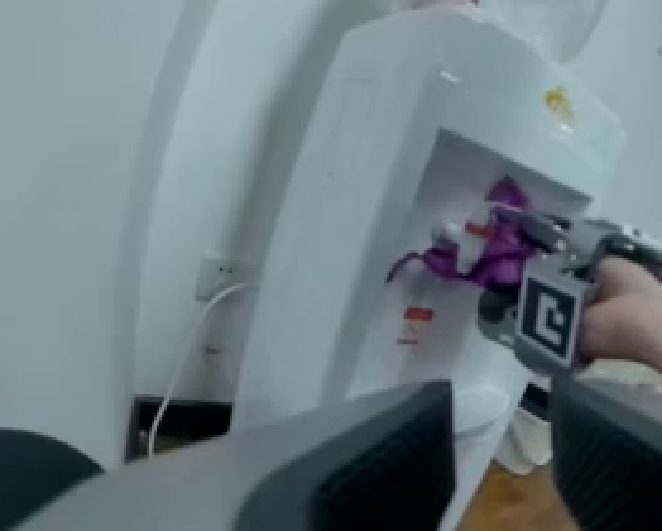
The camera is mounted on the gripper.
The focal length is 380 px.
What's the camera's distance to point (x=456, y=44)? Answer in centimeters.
Point (x=456, y=44) sits about 24.5 centimeters away.
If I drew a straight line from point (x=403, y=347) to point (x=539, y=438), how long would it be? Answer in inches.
28.6 inches
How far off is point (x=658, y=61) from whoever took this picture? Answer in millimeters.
757 millimeters or so.
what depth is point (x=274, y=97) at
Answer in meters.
Close to 0.624 meters.
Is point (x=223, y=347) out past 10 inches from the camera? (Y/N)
Y
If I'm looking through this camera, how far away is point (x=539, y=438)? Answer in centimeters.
The camera is 84.8 centimeters from point (x=539, y=438).
